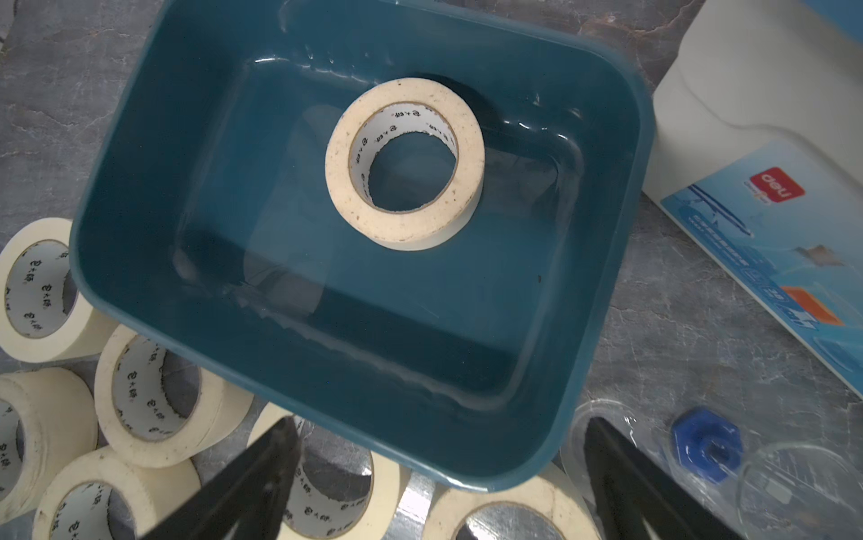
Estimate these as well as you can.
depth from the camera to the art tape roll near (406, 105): 22.5 centimeters
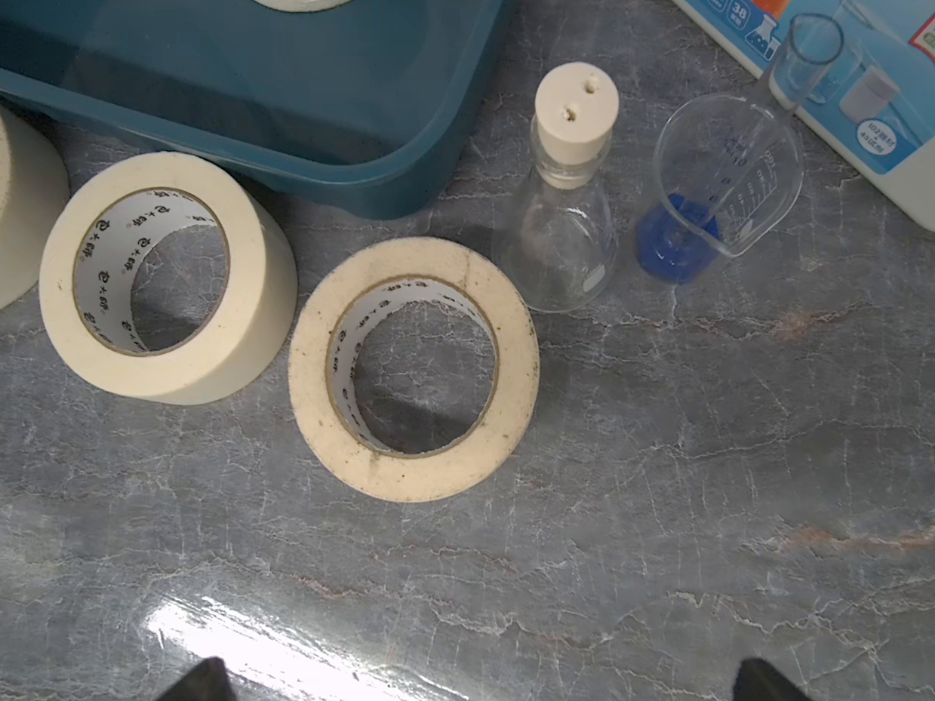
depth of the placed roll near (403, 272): 24.3 centimeters
